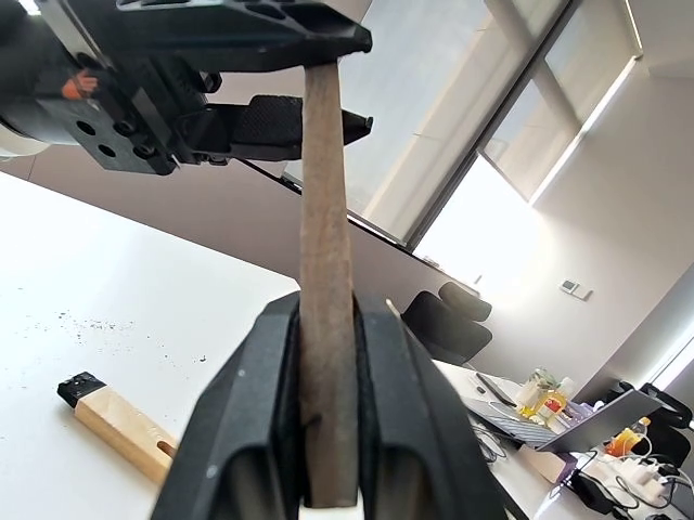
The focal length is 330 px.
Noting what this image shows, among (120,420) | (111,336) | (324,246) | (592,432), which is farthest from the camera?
(592,432)

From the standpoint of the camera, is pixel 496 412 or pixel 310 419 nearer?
pixel 310 419

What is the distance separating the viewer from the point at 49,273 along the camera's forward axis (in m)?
0.481

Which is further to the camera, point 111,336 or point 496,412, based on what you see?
point 496,412

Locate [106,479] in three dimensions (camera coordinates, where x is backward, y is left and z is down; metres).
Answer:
(-0.291, 0.205, 0.179)

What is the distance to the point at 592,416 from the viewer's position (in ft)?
2.214

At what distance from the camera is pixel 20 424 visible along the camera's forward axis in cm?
28.9

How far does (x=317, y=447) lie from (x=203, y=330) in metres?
0.540

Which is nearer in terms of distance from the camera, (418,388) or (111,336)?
(418,388)

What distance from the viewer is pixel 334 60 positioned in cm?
11.1

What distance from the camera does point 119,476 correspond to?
0.300m

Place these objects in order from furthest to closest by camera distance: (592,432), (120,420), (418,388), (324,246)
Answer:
(592,432) → (120,420) → (324,246) → (418,388)

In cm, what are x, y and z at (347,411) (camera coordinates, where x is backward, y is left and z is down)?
(-7.2, -0.2, 2.9)

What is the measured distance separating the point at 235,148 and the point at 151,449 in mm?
305

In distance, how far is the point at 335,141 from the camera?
0.096 metres

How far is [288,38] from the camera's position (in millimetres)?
104

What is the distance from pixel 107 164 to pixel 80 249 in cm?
54.5

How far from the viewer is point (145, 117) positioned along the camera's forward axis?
0.134 m

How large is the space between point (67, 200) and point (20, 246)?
255mm

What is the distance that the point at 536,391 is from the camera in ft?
3.864

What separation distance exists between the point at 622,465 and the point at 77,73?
5.148 feet

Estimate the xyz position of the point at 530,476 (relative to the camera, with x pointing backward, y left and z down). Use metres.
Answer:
(-0.744, -0.437, 0.447)

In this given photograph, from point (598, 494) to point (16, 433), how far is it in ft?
3.595
